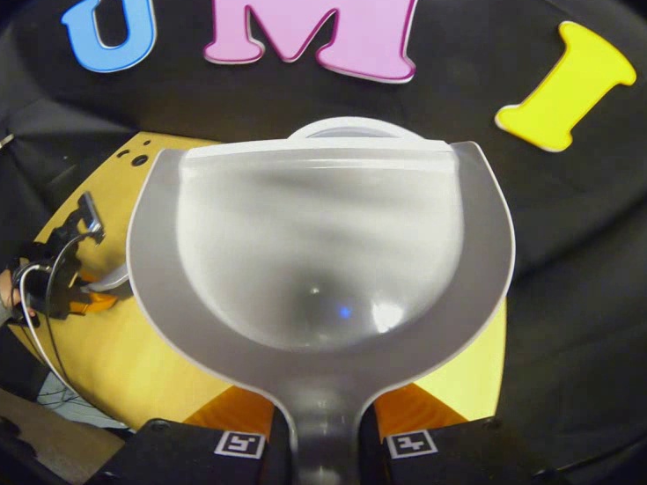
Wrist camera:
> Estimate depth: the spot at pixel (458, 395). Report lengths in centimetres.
It's 35.7 cm away.
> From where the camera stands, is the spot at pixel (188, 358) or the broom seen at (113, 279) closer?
The spot at pixel (188, 358) is the nearer one.
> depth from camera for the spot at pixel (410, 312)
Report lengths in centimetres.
14.8 cm, roughly.
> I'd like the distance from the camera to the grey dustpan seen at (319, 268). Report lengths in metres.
The camera is 0.161 m from the grey dustpan seen at (319, 268).
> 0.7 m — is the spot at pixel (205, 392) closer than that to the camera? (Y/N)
Y.
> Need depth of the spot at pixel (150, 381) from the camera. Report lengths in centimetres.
Approximately 33.1 cm.
